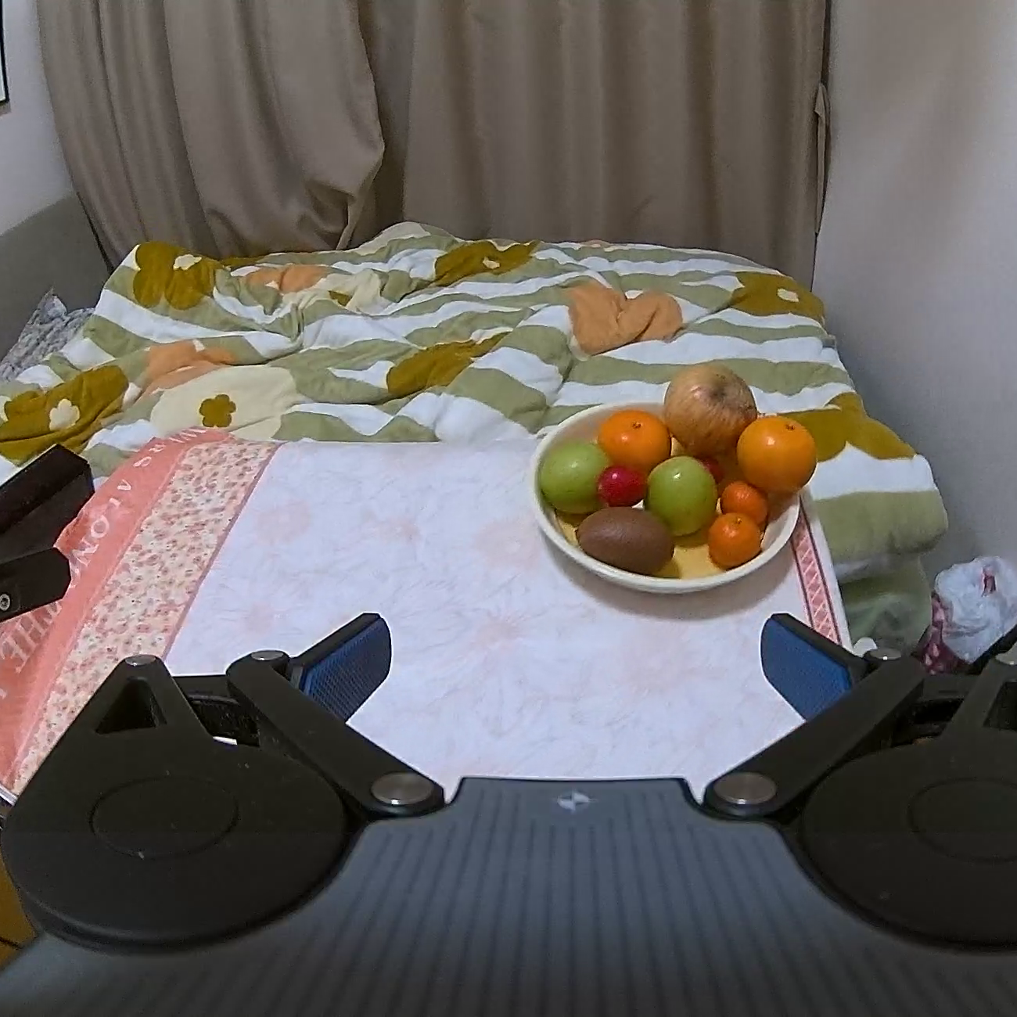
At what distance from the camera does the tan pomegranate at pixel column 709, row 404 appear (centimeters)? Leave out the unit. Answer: 41.4
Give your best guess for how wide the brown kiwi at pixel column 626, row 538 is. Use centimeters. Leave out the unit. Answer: 4.0
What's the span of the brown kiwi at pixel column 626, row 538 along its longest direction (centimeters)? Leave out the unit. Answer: 6.1
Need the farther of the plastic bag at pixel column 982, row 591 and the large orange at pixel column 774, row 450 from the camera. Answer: plastic bag
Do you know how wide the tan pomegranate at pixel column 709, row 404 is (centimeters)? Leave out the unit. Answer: 6.5
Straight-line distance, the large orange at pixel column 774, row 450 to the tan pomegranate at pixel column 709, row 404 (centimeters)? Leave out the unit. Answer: 5.9
